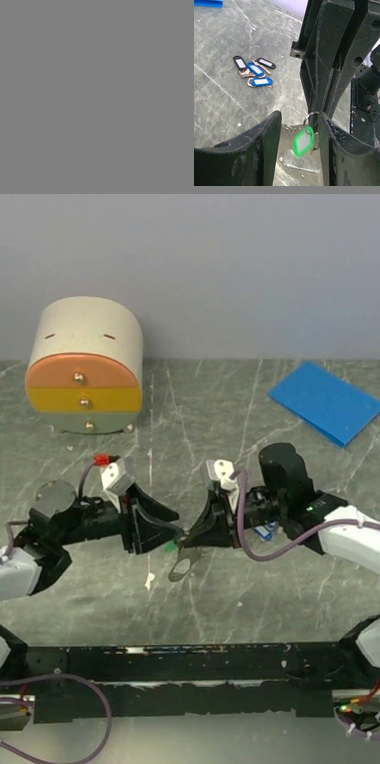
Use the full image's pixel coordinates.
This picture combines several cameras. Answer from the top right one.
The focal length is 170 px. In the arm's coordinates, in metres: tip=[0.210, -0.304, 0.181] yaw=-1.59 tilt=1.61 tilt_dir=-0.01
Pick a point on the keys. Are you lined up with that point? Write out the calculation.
Keys: at (304, 141)
Spot straight below the gripper: (265, 169)
Offset right in the image ≈ 0.014 m
Offset up in the image ≈ -0.013 m (as if seen from straight overhead; perspective puts the point's pixel above the landing spot)
Image right, in the arm's axes = (cos(yaw), sin(yaw)) = (cos(-1.59), sin(-1.59)) = (-0.019, -1.000)
Image up, in the arm's axes = (-sin(yaw), cos(yaw)) = (1.000, -0.019)
Move = offset right × image right + offset up × image up = 0.014 × (-0.019, -1.000) + (-0.013) × (1.000, -0.019) = (-0.013, -0.014) m
Goal = tip + move = (0.210, -0.304) + (-0.013, -0.014) = (0.197, -0.318) m
Length of the move = √((-0.013)² + (-0.014)²) = 0.019 m
Lined up (within 0.02 m)? 0.019 < 0.02, so yes
